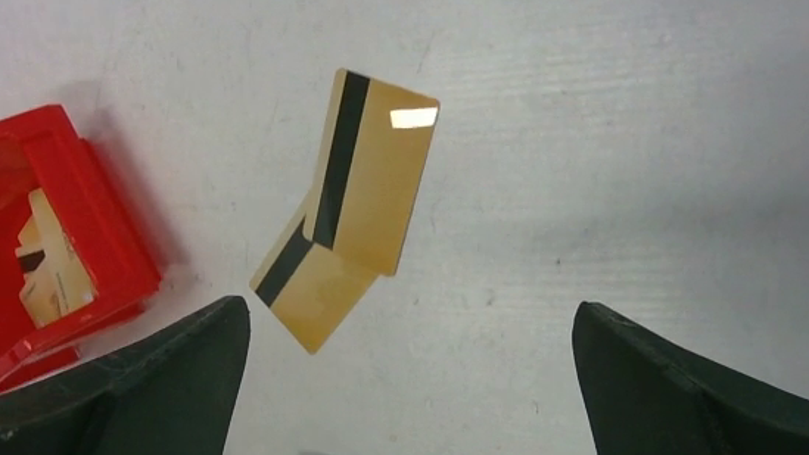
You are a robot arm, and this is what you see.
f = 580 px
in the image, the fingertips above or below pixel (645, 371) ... Above
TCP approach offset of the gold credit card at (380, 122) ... 12.4 cm
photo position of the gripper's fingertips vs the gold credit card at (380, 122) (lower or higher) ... Lower
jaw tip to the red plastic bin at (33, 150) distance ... 27.0 cm
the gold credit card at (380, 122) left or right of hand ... Left
